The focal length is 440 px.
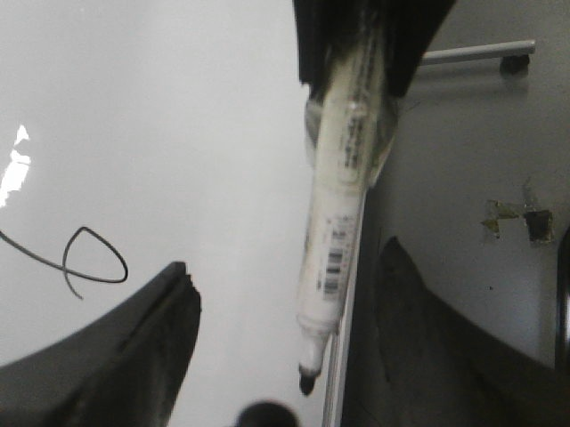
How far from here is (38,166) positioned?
0.286 metres

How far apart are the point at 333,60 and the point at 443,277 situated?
1.033 m

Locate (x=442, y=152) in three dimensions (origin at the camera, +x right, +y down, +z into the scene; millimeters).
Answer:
(408, -108, 1144)

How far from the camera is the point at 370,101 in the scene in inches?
4.42

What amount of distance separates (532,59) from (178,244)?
3.646 feet

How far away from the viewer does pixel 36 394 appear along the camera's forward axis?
63mm

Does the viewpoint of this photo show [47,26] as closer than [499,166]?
Yes

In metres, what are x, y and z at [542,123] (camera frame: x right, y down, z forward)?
(0.611, -0.168, 1.048)

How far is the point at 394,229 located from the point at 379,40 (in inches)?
42.37

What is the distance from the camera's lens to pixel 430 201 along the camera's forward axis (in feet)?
3.675

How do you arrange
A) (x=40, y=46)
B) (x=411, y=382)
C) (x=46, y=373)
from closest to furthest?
(x=46, y=373)
(x=411, y=382)
(x=40, y=46)

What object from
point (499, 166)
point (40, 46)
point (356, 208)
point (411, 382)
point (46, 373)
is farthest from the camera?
point (499, 166)

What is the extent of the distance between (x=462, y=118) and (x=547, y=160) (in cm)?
22.5

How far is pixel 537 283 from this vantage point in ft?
3.123

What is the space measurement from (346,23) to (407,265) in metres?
0.060

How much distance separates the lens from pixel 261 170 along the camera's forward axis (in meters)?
0.365

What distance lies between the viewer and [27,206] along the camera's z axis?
28.1 centimetres

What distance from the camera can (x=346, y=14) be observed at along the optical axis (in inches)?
4.07

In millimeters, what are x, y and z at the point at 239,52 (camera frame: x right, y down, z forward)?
(-39, -118, 365)

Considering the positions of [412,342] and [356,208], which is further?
[356,208]

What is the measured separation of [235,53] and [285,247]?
6.59 inches

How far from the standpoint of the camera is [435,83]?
1.210 meters

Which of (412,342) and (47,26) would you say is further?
(47,26)
